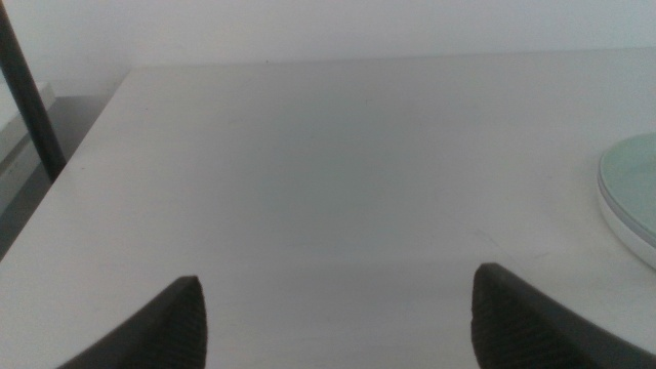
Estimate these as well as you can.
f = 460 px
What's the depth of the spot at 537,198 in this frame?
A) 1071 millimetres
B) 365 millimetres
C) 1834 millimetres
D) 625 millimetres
B
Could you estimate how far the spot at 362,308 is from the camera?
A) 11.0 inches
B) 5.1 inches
A
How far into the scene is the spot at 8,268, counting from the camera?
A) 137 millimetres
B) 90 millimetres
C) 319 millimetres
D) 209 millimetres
C
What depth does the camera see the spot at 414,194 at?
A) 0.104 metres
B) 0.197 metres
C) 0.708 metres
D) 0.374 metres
D
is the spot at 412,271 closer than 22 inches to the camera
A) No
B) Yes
B
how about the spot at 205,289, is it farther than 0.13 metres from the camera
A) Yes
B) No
A
